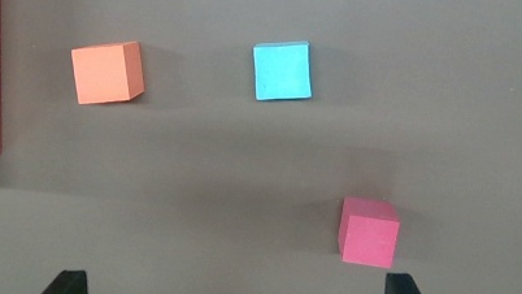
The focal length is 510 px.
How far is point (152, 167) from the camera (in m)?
0.64
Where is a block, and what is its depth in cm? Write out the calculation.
Location: (105, 69)
Opposite edges: (75, 77), (140, 69)
Size in the image = sqrt((140 - 75)^2 + (77 - 69)^2) = 65 px
Physical size: about 7.2 cm
Depth = focal length * physical size / size in the image = 510 * 7.2 / 65 = 56.5 cm
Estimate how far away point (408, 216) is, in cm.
63.9
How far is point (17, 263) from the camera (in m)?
0.67
